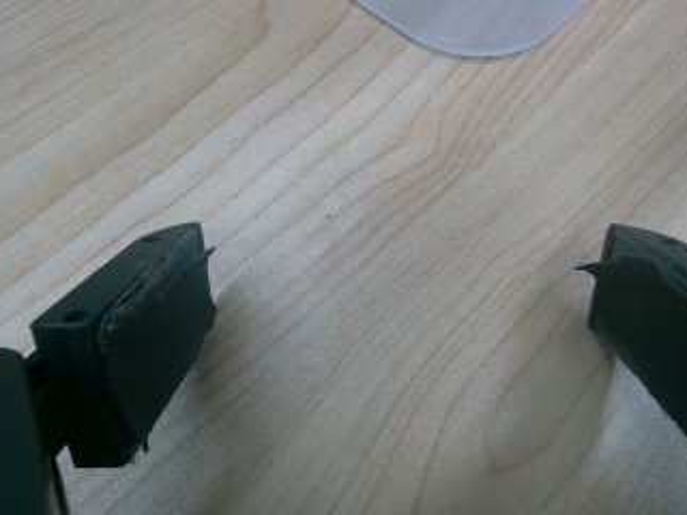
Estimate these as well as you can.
The estimated depth of the point at (267, 207) from the camera is 0.113 meters.
The z-distance from the camera to the point at (140, 119) is 0.126 meters.
Of the pair the point at (516, 350) and the point at (507, 37), the one farther out is the point at (507, 37).
From the lens, the point at (451, 63) is about 0.130 meters away.
